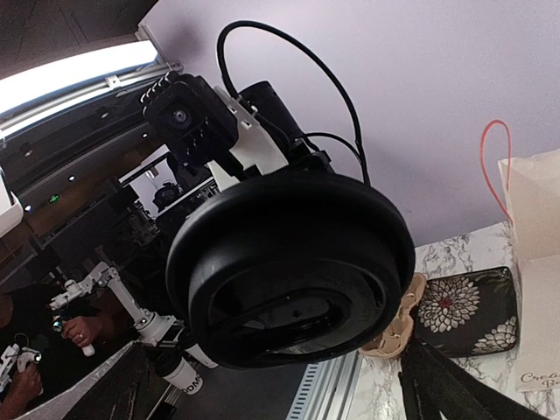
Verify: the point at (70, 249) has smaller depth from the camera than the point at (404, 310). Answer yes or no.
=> no
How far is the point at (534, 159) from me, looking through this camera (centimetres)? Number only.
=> 30.4
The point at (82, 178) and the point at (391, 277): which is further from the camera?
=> point at (82, 178)
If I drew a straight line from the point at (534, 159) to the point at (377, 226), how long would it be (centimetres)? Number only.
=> 40.5
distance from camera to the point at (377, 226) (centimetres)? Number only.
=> 8.3
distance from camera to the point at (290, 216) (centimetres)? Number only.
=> 8.2
